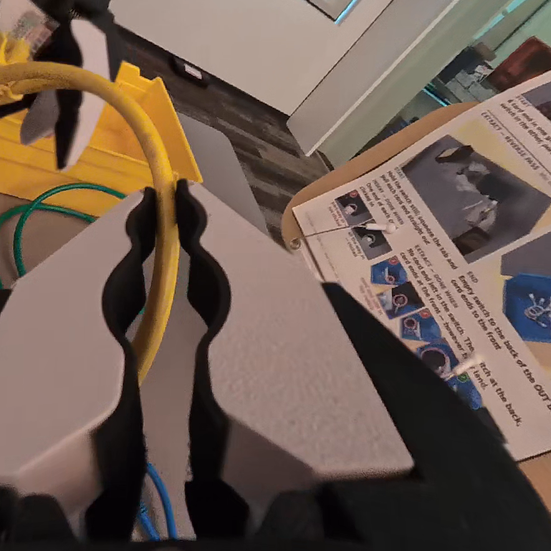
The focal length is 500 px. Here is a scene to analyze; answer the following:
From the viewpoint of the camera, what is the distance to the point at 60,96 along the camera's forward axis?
0.214 m

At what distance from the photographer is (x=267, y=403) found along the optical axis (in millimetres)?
77

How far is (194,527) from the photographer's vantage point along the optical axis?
40.9 centimetres

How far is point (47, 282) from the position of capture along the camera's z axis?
9.1 cm

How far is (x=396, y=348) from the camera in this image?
0.090m

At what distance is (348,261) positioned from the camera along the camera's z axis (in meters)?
0.506

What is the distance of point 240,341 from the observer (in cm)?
8.6

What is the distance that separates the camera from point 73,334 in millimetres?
82
